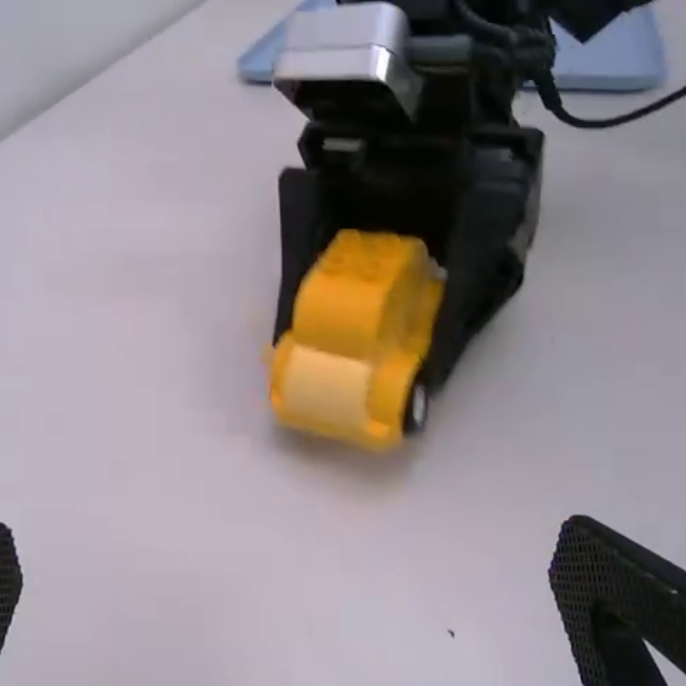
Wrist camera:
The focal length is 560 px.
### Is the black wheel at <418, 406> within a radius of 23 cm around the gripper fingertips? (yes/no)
Yes

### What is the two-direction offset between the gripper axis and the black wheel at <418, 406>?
5.0 cm right; 3.9 cm down

